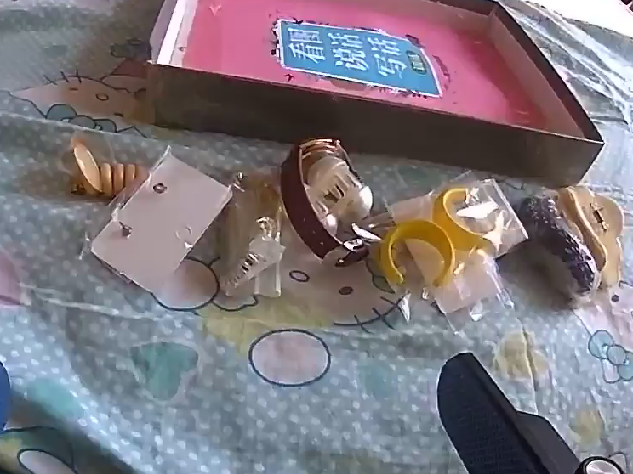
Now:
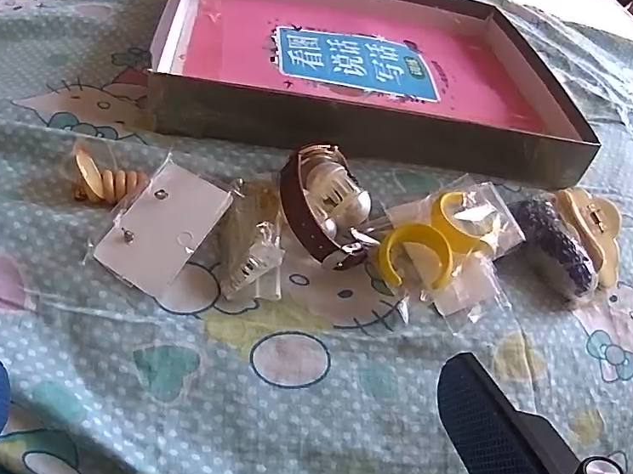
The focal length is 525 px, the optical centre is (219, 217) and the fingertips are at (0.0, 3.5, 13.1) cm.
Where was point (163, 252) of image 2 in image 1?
[161, 246]
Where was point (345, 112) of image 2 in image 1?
[347, 106]
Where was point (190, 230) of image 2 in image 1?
[188, 224]
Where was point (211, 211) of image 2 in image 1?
[210, 206]
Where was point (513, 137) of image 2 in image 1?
[515, 133]
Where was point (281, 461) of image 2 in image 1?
[279, 461]
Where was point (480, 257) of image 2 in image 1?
[482, 255]
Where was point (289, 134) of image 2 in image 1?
[290, 128]
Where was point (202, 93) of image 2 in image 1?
[202, 86]
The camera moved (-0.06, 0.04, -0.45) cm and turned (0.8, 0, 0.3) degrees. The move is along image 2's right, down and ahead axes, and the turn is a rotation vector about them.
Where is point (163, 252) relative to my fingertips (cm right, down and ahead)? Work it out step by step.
Same point in image 1: (161, 246)
Lens distortion: small
With the camera's turn undone = (161, 246) rotated by (-0.8, 0, -0.3) degrees = (161, 254)
Shift in x = 161 − 163 = -2 px, too small to triangulate
Depth by eye ≈ 24.3 cm
Right of the camera = (x − centre x) × depth ÷ focal length = (163 − 219) × 24.3 ÷ 525 = -2.6 cm
Down from the camera = (y − centre y) × depth ÷ focal length = (252 − 217) × 24.3 ÷ 525 = 1.6 cm
Offset = (right, down, depth) − fingertips = (-2.6, 1.6, 24.3) − (0.0, 3.5, 13.1) = (-2.6, -1.9, 11.2) cm
If I closed now, would that point be between the fingertips? no
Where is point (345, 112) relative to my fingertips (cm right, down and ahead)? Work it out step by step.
Same point in image 1: (347, 106)
Lens distortion: small
With the camera's turn undone = (347, 106) rotated by (-0.8, 0, -0.3) degrees = (346, 113)
Shift in x = 346 − 345 = 1 px, too small to triangulate
Depth by eye ≈ 28.2 cm
Right of the camera ≈ 7.0 cm
Down from the camera ≈ -5.9 cm
Offset = (right, down, depth) − fingertips = (7.0, -5.9, 28.2) − (0.0, 3.5, 13.1) = (7.0, -9.4, 15.1) cm
If I closed now, would that point be between the fingertips? no
